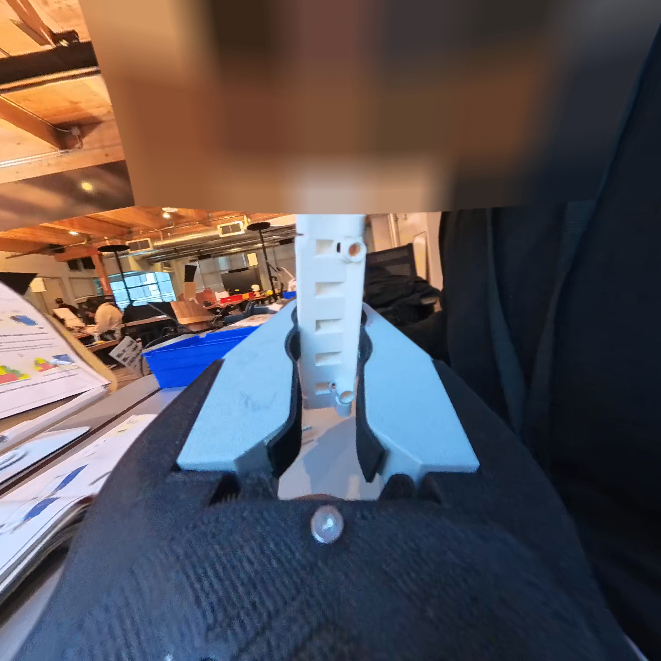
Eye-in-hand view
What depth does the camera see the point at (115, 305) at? 462.4 cm
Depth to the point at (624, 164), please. 13.5 cm
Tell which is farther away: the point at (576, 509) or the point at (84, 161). The point at (84, 161)
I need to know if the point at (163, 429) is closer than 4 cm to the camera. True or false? False
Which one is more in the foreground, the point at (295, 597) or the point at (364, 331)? The point at (295, 597)
